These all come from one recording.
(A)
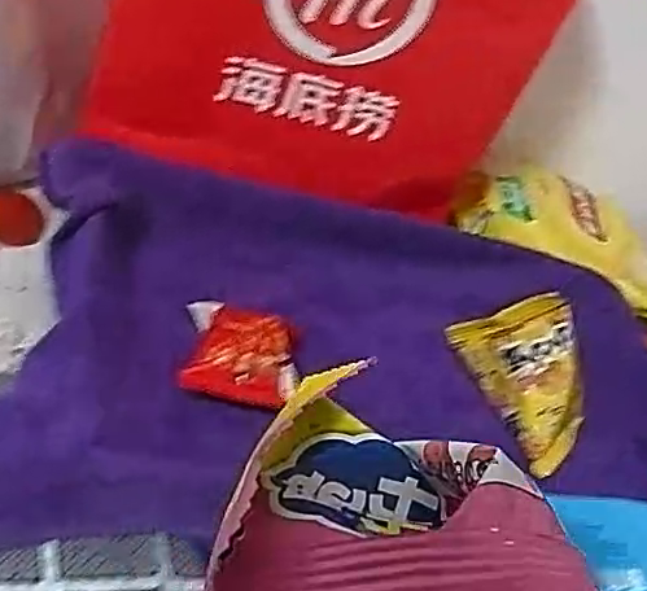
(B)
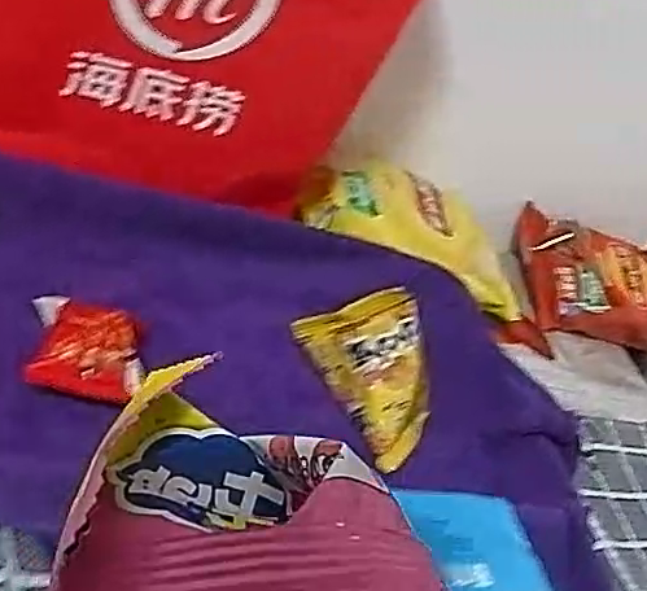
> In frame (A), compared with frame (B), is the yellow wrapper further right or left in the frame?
Right
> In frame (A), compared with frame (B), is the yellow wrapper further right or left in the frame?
Right
